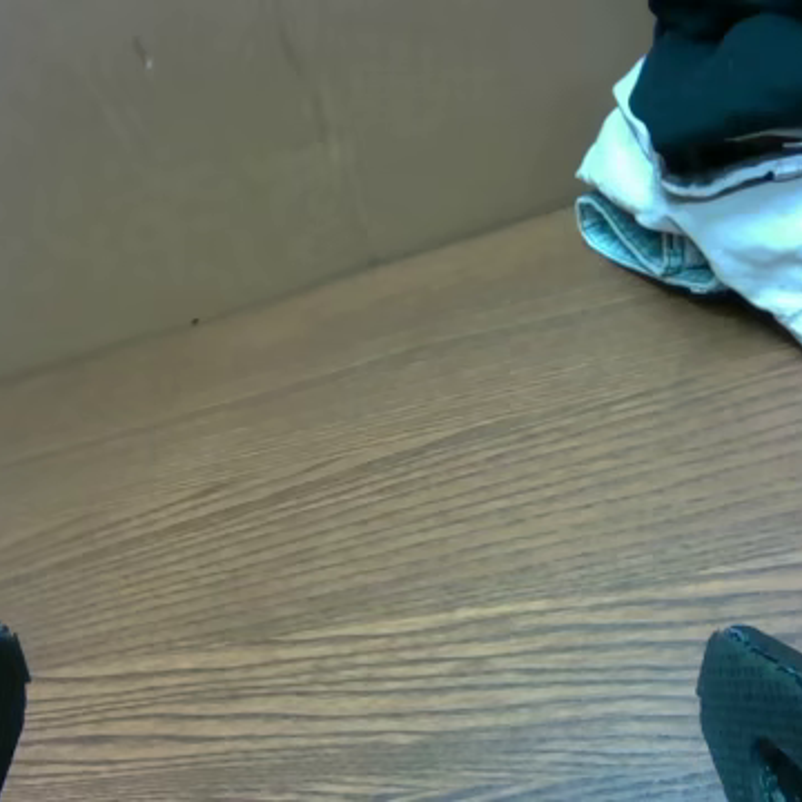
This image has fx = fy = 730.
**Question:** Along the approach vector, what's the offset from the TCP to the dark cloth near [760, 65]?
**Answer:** 27.0cm

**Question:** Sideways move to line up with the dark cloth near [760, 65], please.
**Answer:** 17.1cm to the right

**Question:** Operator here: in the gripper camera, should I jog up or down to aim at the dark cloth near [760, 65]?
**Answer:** Up

